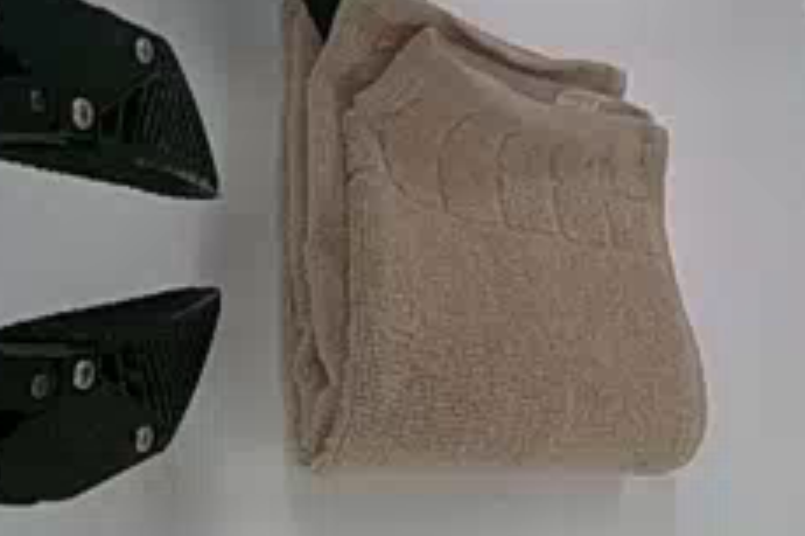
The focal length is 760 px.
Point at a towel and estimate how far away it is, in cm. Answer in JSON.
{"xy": [495, 348], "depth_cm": 27.9}
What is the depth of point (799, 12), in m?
0.67
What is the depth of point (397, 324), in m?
0.26
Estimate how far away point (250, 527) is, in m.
0.24
